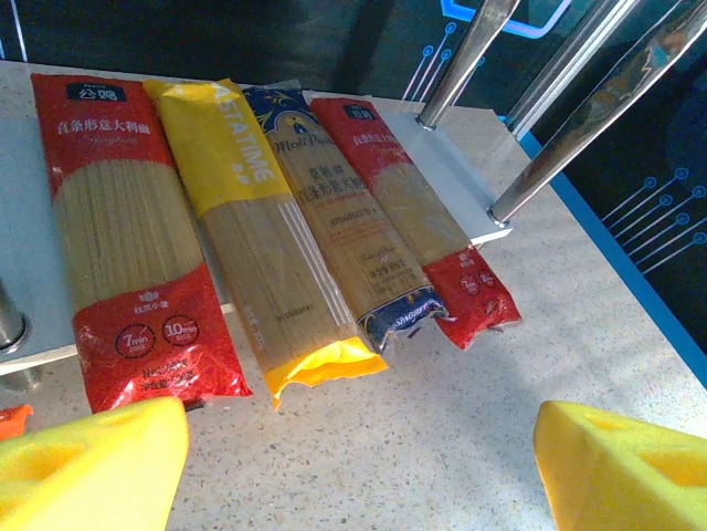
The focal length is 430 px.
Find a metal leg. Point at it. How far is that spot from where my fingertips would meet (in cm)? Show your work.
Where the fingertips would meet: at (359, 423), depth: about 9.3 cm
Metal leg: at (668, 39), depth: about 32.2 cm
Forward = object depth - fingertip depth = 32.2 - 9.3 = 22.9 cm
Right of the fingertips: about 23.7 cm
Down from the fingertips: about -20.4 cm
Straight-line distance = sqrt(forward^2 + right^2 + down^2) = sqrt(22.9^2 + 23.7^2 + (-20.4)^2) = 38.8 cm
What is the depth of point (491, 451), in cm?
39.2
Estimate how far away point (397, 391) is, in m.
0.39
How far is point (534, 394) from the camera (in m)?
0.45
